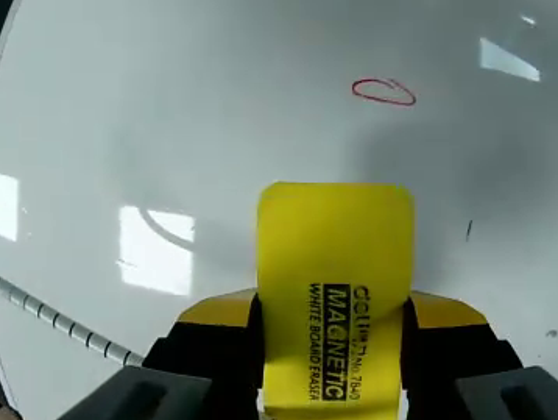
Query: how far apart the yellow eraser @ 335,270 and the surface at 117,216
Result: 17.8 cm
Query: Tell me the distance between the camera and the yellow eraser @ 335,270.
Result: 9.6 cm
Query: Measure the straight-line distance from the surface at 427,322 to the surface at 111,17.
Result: 27.9 cm
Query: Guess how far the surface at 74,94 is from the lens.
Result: 21.2 cm
